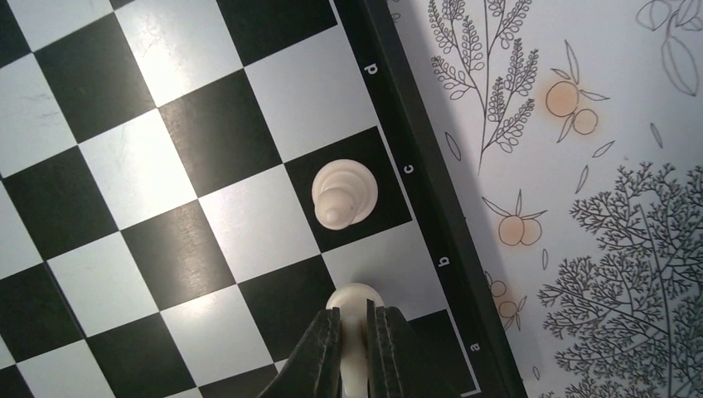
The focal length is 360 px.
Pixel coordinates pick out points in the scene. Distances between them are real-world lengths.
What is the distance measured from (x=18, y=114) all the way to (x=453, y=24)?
14.9 cm

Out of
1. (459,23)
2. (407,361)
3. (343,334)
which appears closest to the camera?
(407,361)

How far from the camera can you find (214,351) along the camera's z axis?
0.127 meters

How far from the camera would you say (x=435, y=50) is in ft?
0.392

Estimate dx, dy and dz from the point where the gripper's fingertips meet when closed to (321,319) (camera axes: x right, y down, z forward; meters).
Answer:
(-0.009, -0.006, -0.011)

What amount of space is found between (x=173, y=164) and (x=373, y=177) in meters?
0.066

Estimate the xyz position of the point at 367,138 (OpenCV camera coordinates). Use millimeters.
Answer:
(4, -20, 110)

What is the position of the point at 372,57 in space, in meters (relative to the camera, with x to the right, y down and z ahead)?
(0.006, -0.043, 0.106)

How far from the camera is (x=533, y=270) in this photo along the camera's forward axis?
0.422 feet

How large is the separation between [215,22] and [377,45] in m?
0.050

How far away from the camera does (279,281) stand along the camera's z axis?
120 mm

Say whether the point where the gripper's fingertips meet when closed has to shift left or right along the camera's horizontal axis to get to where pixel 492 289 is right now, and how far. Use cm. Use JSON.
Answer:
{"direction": "right", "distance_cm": 5.0}

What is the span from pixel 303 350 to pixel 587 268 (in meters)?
0.110

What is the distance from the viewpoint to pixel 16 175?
0.401ft

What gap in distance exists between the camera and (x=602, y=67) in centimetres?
11.6

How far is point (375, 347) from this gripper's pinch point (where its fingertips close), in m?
0.022

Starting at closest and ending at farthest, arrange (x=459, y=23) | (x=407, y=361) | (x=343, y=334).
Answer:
(x=407, y=361), (x=343, y=334), (x=459, y=23)

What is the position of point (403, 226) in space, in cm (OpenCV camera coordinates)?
(1.6, 0.8, 11.3)

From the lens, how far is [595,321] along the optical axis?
129 millimetres

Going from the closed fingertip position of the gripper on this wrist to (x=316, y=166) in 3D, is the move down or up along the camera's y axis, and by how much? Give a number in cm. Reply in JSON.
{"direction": "up", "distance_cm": 4.5}

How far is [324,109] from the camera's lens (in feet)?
0.359

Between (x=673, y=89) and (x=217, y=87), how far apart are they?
14.7 cm

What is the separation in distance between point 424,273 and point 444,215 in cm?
2.0

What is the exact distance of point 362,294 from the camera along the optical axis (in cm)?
10.4

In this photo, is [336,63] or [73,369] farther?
[73,369]

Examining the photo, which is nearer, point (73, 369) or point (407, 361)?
point (407, 361)

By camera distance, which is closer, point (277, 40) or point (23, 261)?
point (277, 40)
